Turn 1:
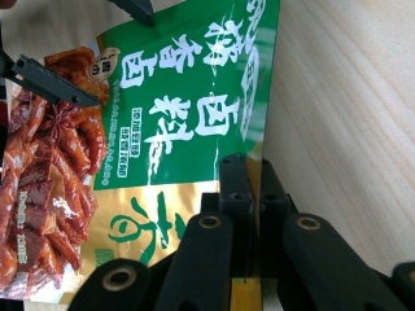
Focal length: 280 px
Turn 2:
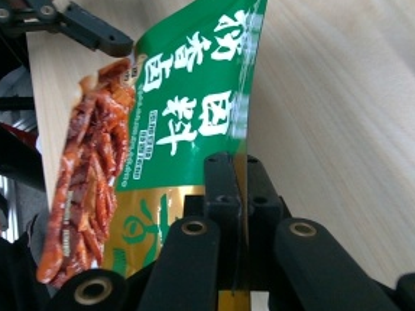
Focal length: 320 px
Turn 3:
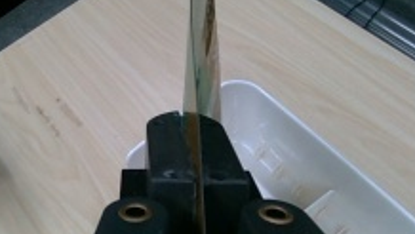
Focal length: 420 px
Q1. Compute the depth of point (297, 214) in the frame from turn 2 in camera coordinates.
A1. approx. 0.163 m

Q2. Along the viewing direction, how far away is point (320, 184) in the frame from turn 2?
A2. approx. 0.163 m

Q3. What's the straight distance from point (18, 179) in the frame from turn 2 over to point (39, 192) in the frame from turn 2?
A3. approx. 0.866 m

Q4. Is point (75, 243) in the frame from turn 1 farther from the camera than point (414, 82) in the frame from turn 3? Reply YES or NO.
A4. NO

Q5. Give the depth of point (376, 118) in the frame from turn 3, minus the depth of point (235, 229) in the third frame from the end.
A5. 0.360 m

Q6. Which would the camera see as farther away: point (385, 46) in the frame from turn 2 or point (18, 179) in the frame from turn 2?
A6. point (18, 179) in the frame from turn 2

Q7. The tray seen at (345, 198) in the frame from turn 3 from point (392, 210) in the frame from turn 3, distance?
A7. approx. 0.040 m

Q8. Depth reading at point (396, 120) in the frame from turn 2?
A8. approx. 0.156 m

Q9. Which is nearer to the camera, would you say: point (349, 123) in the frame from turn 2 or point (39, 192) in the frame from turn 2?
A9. point (349, 123) in the frame from turn 2

